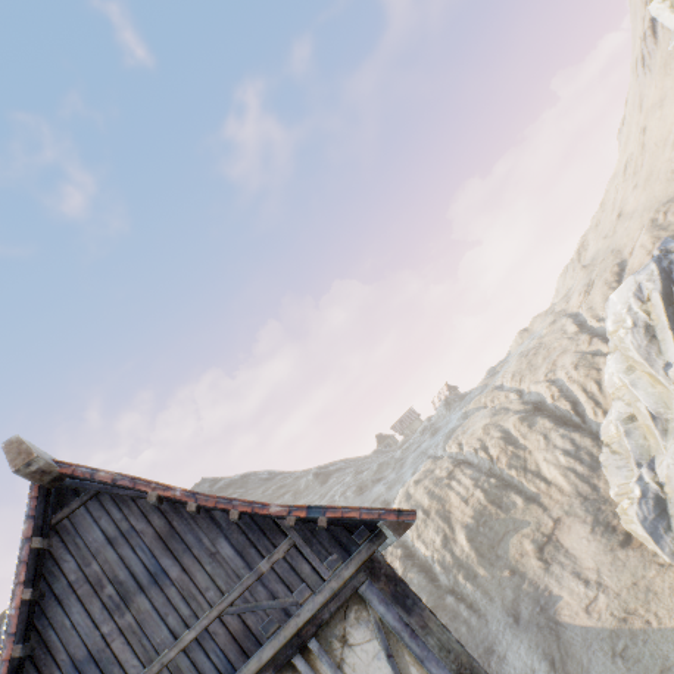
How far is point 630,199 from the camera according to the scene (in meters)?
58.2

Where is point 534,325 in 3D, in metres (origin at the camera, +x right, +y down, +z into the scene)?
(28.06, -1.20, 68.52)

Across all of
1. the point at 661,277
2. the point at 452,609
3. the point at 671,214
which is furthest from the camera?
the point at 671,214

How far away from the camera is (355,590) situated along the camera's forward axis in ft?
15.2

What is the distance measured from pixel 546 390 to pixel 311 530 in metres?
41.1

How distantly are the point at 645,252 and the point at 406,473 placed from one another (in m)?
33.7

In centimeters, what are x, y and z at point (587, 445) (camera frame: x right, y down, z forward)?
(1705, 753, 3229)

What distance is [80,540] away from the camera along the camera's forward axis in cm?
457

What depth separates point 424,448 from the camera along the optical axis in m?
64.7

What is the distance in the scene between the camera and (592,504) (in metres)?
28.8

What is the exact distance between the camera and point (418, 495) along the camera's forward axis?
145 feet

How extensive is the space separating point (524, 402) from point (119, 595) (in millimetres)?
44570

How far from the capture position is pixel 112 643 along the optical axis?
4126 millimetres

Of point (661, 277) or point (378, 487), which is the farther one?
point (378, 487)

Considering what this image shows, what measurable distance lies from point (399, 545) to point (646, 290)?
27059 mm

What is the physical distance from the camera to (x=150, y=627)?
13.9 ft

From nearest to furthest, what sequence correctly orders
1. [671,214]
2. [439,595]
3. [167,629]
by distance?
[167,629] < [439,595] < [671,214]

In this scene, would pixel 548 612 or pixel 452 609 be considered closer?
pixel 548 612

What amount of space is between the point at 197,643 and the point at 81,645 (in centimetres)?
108

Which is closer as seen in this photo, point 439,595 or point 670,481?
point 670,481

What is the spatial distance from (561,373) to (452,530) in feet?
55.2

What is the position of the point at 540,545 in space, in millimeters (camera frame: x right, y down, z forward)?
(12792, 13227, 29202)

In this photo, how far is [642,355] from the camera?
27869 mm
